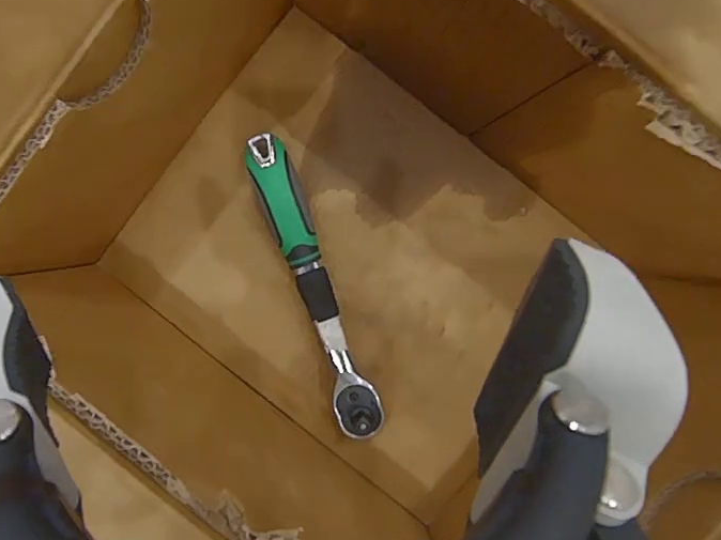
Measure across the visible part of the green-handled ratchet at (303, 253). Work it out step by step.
Actual size ≈ 19.9 cm
Edge pixels: (261, 134), (368, 438)
Size in the image = √((368 - 261)² + (438 - 134)²) = 322 px
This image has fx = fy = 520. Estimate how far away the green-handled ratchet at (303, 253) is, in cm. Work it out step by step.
Distance = focal length · actual size / size in the image = 520 · 19.9 / 322 = 32.1 cm
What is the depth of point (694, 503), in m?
0.201
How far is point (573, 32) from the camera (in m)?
0.187
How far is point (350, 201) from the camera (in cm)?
33.8
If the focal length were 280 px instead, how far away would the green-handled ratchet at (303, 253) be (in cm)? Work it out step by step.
Distance = focal length · actual size / size in the image = 280 · 19.9 / 322 = 17.3 cm
